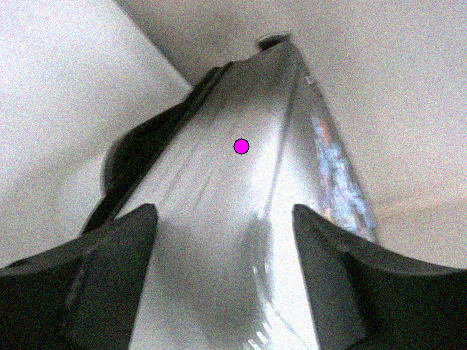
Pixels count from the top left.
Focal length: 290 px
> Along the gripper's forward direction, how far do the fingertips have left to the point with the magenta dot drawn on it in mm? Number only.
52
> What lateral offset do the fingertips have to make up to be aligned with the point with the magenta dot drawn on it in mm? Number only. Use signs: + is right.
10
